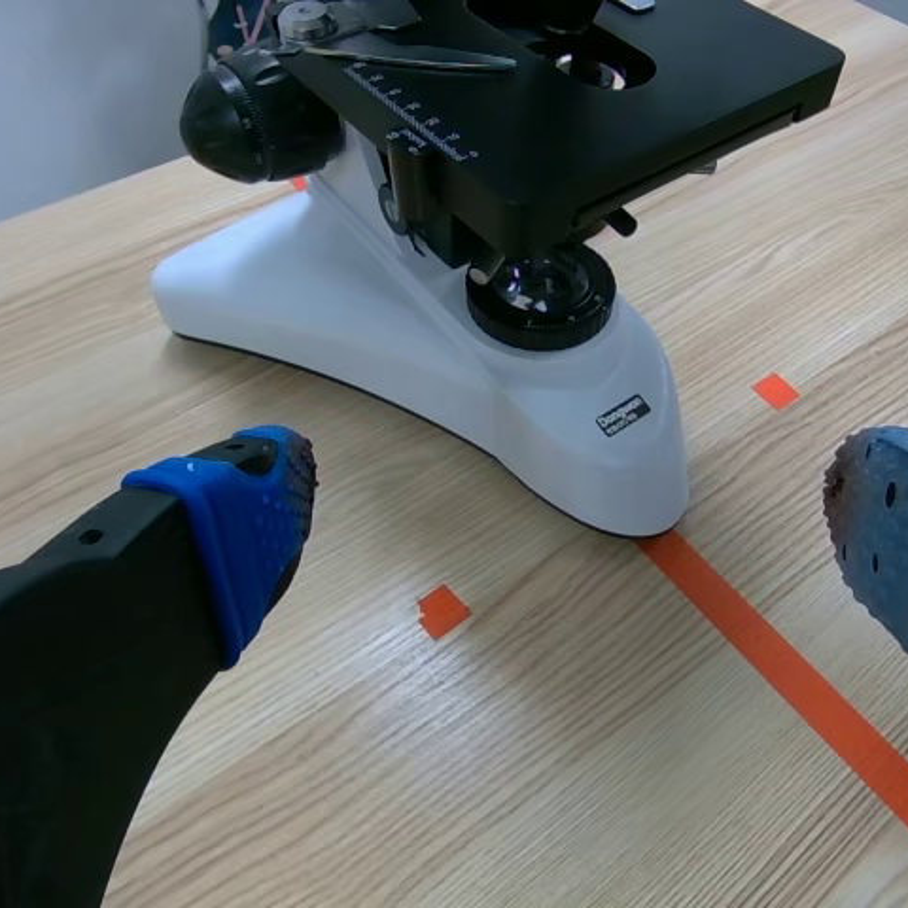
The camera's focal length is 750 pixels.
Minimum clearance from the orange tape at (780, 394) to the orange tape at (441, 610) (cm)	20
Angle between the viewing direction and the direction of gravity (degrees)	37
